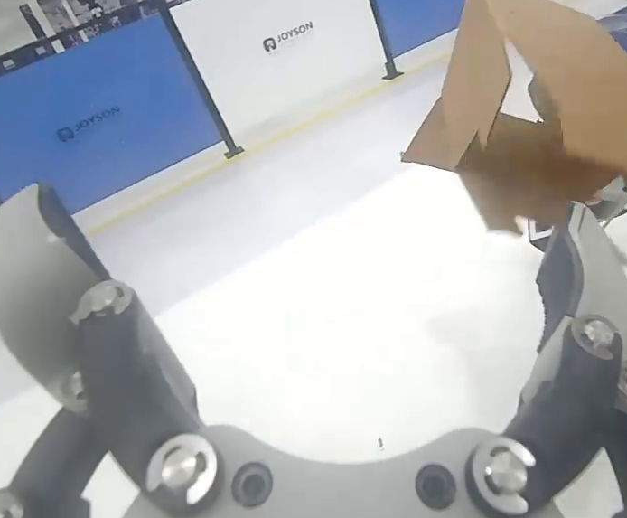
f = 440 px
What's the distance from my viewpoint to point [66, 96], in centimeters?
277.5 cm.

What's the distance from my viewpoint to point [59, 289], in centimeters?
8.7 cm.

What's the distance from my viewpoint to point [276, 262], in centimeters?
69.5 cm.

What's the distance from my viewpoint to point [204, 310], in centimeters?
66.4 cm.

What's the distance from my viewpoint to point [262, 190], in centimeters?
265.6 cm.

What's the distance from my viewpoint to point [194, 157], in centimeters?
325.3 cm.

